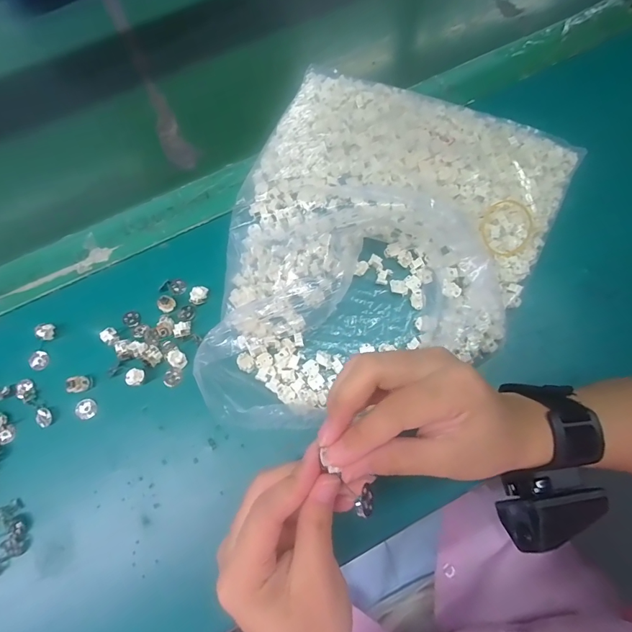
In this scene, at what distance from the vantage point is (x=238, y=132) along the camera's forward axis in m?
0.614

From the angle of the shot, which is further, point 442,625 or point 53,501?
point 442,625

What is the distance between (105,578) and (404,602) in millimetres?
273

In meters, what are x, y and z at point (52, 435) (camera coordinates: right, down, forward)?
(-0.216, 0.096, 0.337)

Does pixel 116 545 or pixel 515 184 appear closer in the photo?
pixel 116 545

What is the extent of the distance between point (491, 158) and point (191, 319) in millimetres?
309

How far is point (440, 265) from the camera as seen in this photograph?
1.124 ft

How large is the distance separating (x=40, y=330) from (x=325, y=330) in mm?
246

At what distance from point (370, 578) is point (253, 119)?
62.7 cm

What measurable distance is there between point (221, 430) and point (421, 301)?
0.198 meters

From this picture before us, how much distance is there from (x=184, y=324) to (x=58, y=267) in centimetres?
14.0

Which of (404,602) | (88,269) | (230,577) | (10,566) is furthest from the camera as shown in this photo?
(404,602)

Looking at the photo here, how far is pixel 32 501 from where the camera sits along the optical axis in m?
0.326

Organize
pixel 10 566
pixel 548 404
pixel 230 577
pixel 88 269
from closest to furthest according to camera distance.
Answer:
pixel 230 577, pixel 548 404, pixel 10 566, pixel 88 269

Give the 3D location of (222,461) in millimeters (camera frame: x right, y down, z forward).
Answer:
(-73, 112, 326)

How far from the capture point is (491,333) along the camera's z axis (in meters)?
0.331

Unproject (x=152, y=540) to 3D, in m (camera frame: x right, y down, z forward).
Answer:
(-0.122, 0.166, 0.314)

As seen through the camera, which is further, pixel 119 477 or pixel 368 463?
pixel 119 477

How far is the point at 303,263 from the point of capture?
358 mm

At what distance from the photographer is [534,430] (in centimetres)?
24.4

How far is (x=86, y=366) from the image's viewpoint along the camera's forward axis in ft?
1.145

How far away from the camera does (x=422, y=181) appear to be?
1.209ft

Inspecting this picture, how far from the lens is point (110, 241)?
1.237ft
